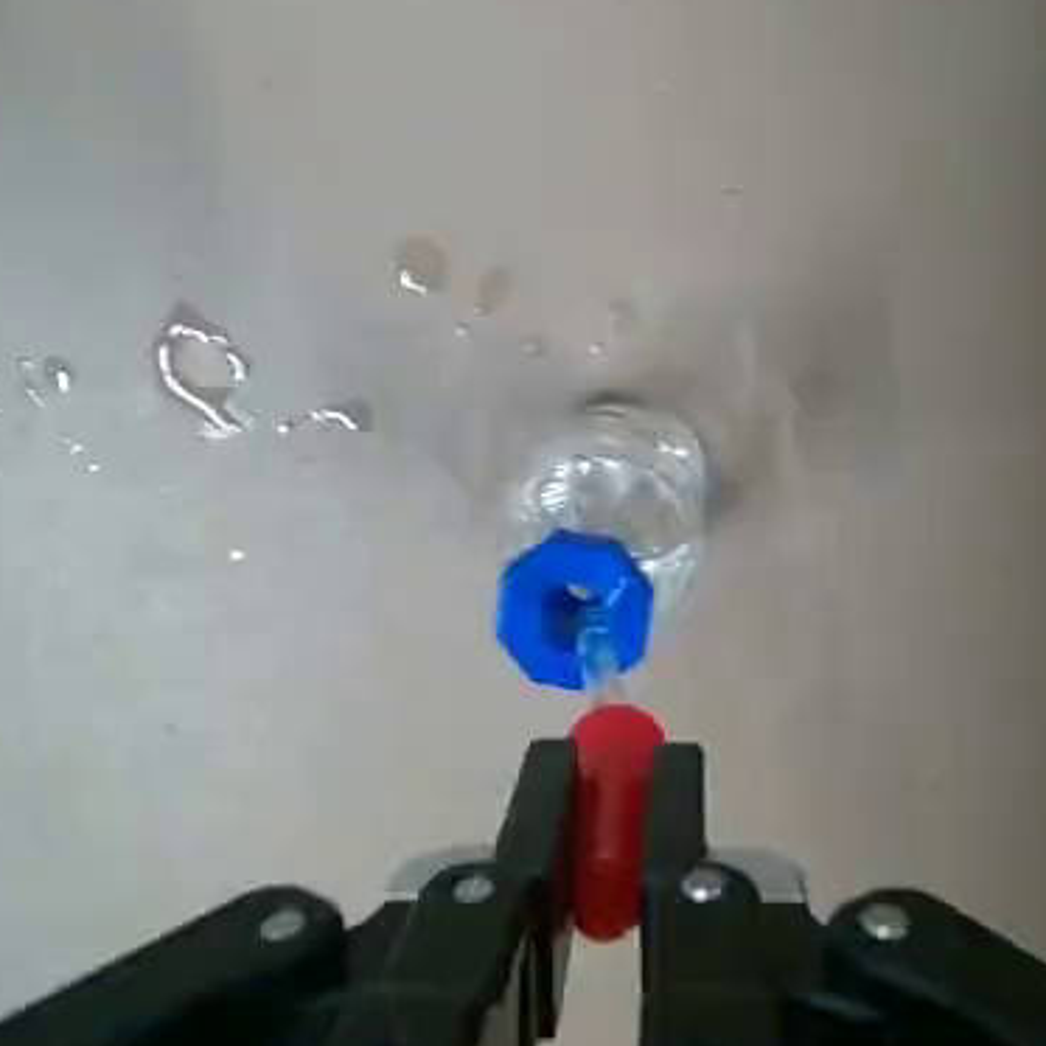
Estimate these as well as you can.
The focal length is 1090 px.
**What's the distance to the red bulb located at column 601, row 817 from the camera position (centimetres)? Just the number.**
13.9

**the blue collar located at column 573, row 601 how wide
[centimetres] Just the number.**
3.4

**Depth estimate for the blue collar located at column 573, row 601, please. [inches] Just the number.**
9.6

